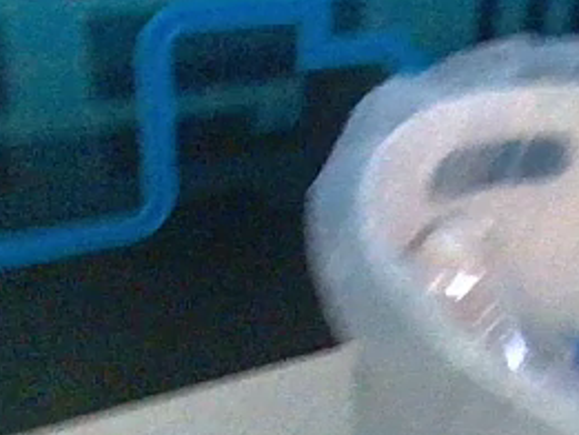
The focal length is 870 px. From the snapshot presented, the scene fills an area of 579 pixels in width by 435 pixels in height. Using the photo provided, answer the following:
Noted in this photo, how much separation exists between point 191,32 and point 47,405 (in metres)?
0.274

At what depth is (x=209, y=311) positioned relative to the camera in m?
0.626

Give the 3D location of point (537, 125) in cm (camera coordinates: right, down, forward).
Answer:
(12.4, -4.6, 42.0)

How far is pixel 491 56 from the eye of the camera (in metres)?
0.402

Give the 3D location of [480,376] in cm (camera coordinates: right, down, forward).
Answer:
(5.3, 4.4, 23.4)

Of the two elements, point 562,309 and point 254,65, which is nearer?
point 562,309

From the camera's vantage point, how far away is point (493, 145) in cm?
41.5

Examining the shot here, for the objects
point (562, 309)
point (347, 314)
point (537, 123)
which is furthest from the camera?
point (562, 309)

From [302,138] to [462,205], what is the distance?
0.187m

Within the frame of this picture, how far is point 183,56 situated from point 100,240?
0.129 metres

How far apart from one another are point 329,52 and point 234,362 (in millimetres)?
247

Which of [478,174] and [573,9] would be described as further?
[573,9]

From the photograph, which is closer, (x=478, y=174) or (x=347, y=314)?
(x=347, y=314)

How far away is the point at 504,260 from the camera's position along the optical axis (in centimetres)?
45.1

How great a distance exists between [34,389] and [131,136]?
7.47 inches

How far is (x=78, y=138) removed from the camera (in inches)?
20.62

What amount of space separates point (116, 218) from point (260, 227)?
0.101 m

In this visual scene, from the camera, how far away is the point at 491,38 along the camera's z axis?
1.991 feet

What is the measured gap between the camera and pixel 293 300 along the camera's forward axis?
2.145 feet

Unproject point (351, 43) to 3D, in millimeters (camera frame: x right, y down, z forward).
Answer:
(41, -114, 565)

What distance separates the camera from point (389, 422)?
0.289 m

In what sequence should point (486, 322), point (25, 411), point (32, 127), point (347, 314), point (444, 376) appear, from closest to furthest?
point (444, 376), point (347, 314), point (486, 322), point (32, 127), point (25, 411)

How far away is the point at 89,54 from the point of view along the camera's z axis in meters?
0.502
